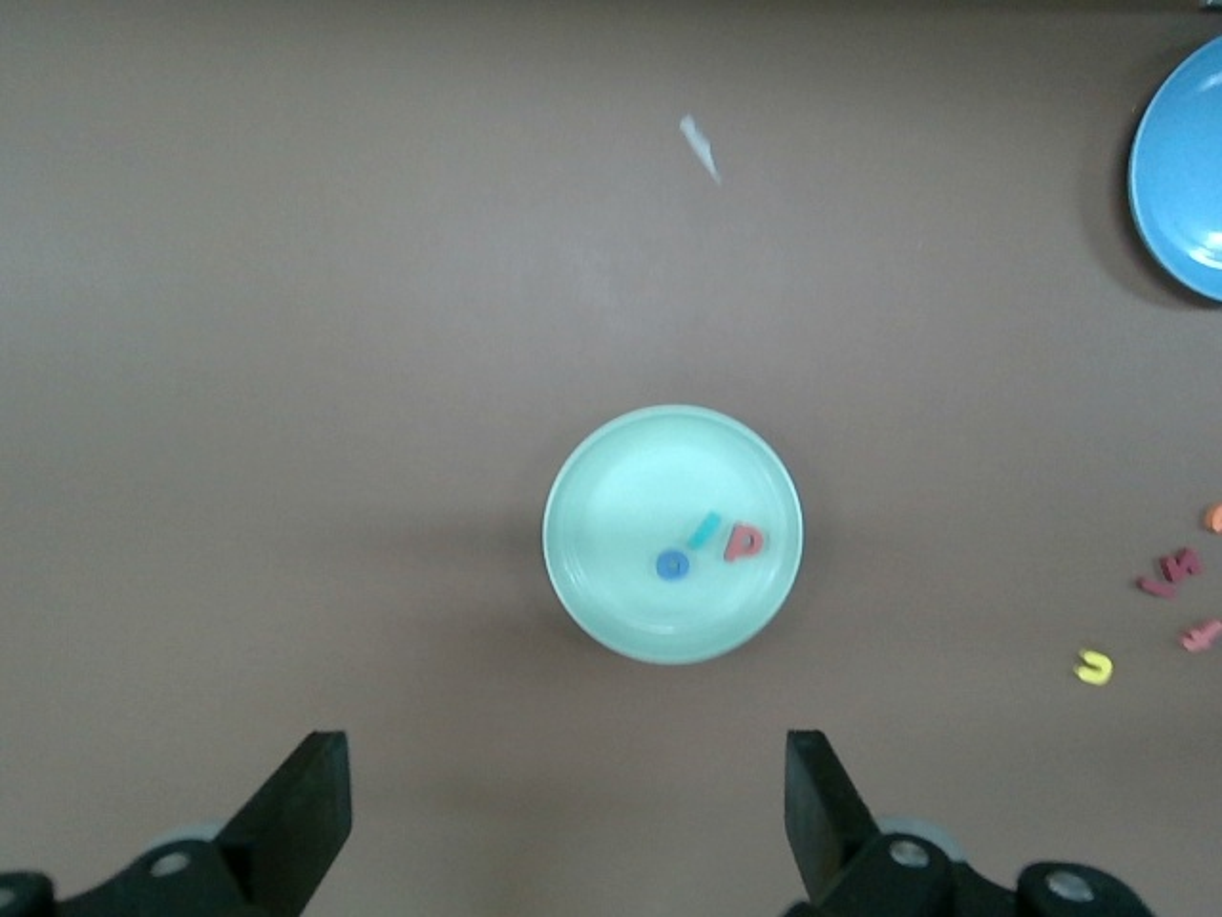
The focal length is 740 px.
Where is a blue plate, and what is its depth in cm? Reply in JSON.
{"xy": [1177, 148], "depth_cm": 55.0}
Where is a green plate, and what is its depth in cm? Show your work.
Pixel: (673, 520)
Edges: (543, 533), (800, 533)
Span in the image = 800 - 543 = 257 px
True span ~ 19.6 cm
Depth = focal length * true span / span in the image = 740 * 19.6 / 257 = 56.4 cm
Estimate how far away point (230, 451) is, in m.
0.58
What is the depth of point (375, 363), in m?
0.57
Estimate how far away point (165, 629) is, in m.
0.60
